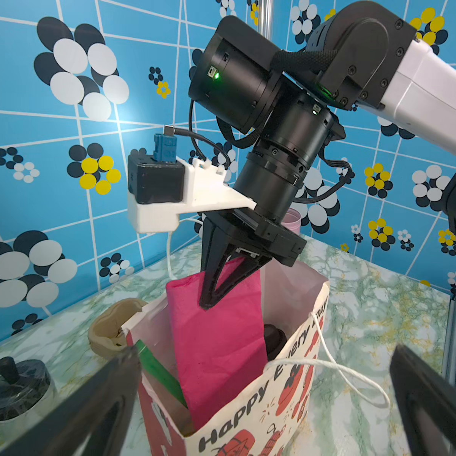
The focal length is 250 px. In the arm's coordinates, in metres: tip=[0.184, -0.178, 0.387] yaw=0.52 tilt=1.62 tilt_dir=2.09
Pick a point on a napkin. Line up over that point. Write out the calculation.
Napkin: at (219, 354)
Where the gripper would land: below the image
Error right in the image: about -0.037 m
Error up in the image: about 0.123 m
Image right, in the arm's axes = (cos(yaw), sin(yaw)) = (cos(0.52), sin(0.52)) = (0.868, 0.497)
Image up, in the arm's axes = (-sin(yaw), cos(yaw)) = (-0.497, 0.868)
Move = error right * image right + error up * image up = -0.037 * (0.868, 0.497) + 0.123 * (-0.497, 0.868) = (-0.093, 0.088) m
Goal = tip + move = (0.184, -0.178) + (-0.093, 0.088) = (0.091, -0.090) m
Distance to move = sqrt((-0.093)^2 + 0.088^2) = 0.128 m
Lined up already (within 0.02 m)? 0.128 >= 0.02, so no
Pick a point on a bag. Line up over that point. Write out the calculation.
Bag: at (250, 406)
Where the gripper would land: below the image
Error right in the image: about -0.003 m
Error up in the image: about 0.064 m
Image right, in the arm's axes = (cos(yaw), sin(yaw)) = (cos(0.52), sin(0.52)) = (0.868, 0.497)
Image up, in the arm's axes = (-sin(yaw), cos(yaw)) = (-0.497, 0.868)
Move = error right * image right + error up * image up = -0.003 * (0.868, 0.497) + 0.064 * (-0.497, 0.868) = (-0.034, 0.054) m
Goal = tip + move = (0.184, -0.178) + (-0.034, 0.054) = (0.150, -0.124) m
Distance to move = sqrt((-0.034)^2 + 0.054^2) = 0.064 m
Lined up already (within 0.02 m)? 0.064 >= 0.02, so no
